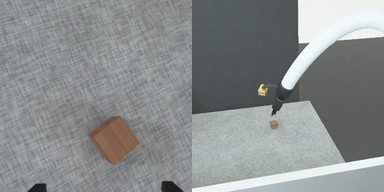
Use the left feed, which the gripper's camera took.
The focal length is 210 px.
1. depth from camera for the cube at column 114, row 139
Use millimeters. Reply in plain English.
In camera coordinates, the cube at column 114, row 139 has a depth of 178 millimeters.
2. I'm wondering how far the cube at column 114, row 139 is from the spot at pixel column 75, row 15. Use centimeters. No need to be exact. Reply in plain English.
As the crow flies, the spot at pixel column 75, row 15 to the cube at column 114, row 139 is 13 centimeters.
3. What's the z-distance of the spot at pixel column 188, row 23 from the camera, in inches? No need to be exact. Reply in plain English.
The z-distance from the camera to the spot at pixel column 188, row 23 is 10 inches.
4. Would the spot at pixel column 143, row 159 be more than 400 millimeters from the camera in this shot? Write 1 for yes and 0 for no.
0
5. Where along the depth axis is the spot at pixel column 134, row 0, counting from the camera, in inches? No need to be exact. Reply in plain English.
The camera sees the spot at pixel column 134, row 0 at a depth of 9 inches.
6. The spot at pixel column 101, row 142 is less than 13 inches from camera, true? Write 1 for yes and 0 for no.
1
